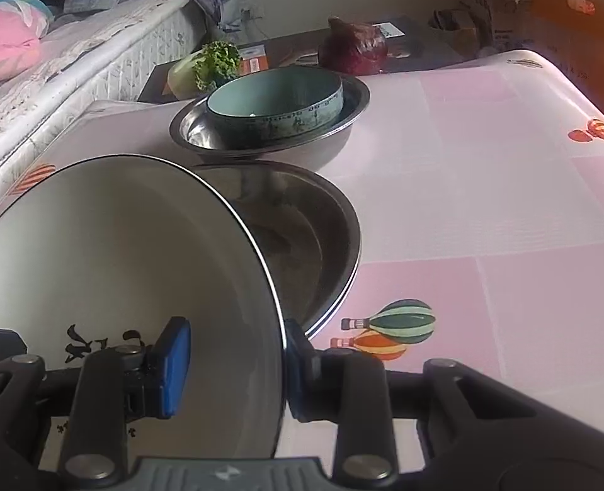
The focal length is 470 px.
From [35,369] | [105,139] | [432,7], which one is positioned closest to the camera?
[35,369]

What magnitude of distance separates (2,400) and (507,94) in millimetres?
490

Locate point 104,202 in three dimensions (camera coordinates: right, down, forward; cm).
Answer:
(-8.1, -1.8, 18.2)

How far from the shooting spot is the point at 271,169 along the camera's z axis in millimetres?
310

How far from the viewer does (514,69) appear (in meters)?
0.486

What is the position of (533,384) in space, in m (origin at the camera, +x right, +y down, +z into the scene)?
(0.114, 0.068, 0.202)

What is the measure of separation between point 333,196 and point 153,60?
42.26 inches

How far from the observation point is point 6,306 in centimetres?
17.8

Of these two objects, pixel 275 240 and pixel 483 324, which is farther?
pixel 275 240

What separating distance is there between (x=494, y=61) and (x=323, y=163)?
322 mm

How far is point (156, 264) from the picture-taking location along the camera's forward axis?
173 mm

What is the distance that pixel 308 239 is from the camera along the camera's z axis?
0.279 meters

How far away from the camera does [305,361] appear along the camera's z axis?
0.332 feet

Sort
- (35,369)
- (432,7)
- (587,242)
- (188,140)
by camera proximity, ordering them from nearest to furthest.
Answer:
(35,369)
(587,242)
(188,140)
(432,7)

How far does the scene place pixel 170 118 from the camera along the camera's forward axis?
518mm

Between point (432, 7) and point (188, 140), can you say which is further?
point (432, 7)

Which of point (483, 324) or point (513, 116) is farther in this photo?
point (513, 116)

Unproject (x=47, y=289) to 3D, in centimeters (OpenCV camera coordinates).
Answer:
(-11.0, 2.1, 18.3)

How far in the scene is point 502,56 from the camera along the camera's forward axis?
1.813ft

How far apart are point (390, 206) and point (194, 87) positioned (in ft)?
1.346

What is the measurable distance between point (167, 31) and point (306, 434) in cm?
133.8

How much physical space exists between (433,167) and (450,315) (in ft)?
0.487

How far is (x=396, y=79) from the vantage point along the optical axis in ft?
1.644
